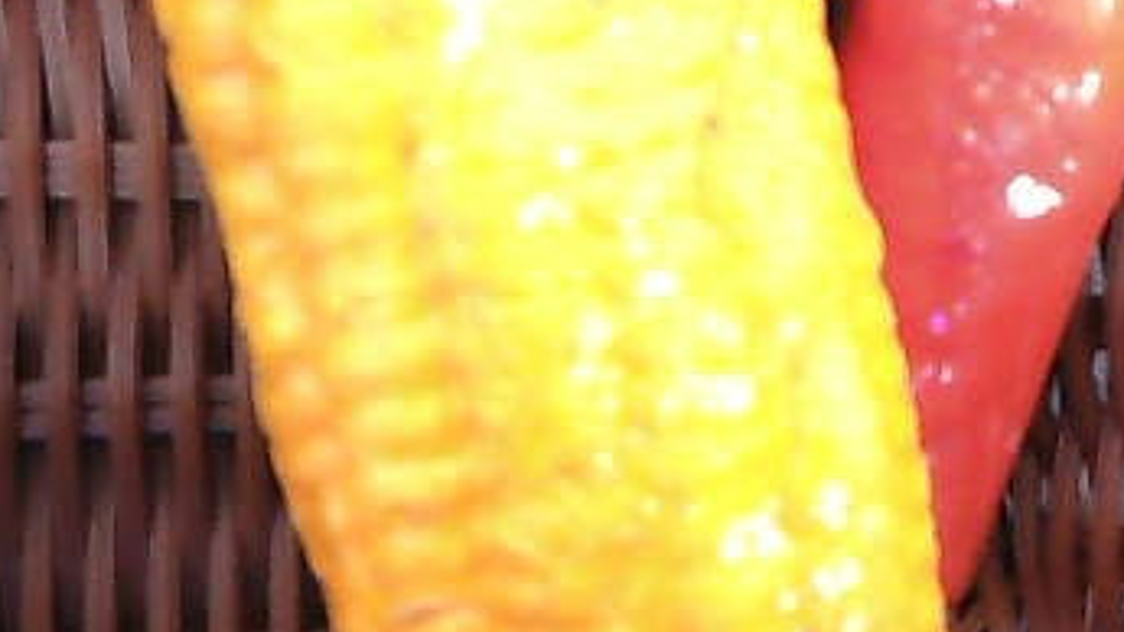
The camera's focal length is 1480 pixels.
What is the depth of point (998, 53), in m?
0.123
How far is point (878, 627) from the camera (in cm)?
9.2
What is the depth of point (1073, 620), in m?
0.148
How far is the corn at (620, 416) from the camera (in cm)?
9.4
